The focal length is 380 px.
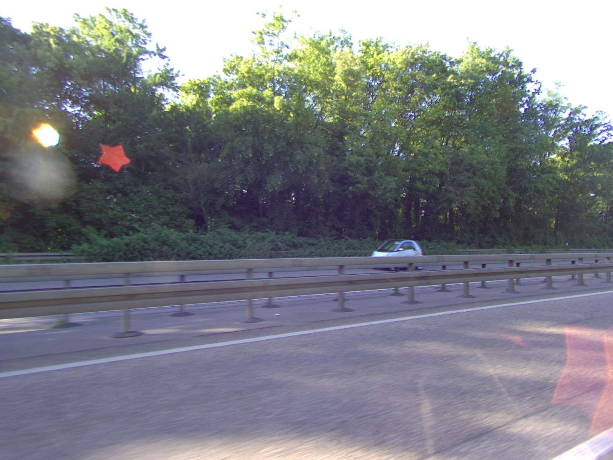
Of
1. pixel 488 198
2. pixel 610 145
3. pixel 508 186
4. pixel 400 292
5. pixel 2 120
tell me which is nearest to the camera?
pixel 400 292

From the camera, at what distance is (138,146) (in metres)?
21.4

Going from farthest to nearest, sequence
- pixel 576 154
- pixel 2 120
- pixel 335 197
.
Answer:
pixel 576 154 → pixel 335 197 → pixel 2 120

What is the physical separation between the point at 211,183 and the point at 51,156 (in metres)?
8.42

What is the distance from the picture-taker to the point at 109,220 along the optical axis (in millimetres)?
20159

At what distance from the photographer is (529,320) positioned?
21.7 ft

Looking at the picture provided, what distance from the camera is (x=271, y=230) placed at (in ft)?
75.8

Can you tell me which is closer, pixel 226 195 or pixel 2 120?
pixel 2 120

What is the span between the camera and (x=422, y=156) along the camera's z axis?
34815 millimetres

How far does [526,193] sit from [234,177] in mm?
29103

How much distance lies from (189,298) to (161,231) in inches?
552

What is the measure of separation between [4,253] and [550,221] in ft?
175

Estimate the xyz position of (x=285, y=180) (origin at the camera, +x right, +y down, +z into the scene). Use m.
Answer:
(-1.34, -2.99, 23.84)

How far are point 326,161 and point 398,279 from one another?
19831mm

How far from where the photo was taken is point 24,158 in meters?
16.9

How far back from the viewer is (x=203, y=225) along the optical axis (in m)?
24.2

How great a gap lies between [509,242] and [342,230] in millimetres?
21670

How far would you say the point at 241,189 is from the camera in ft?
91.6

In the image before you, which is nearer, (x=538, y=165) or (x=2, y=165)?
(x=2, y=165)

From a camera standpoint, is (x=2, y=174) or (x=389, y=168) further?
(x=389, y=168)

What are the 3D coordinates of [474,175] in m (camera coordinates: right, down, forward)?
(13.60, -4.26, 31.20)

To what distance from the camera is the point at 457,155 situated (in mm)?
32973

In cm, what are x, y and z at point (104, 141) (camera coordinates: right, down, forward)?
(-1177, -493, 2169)
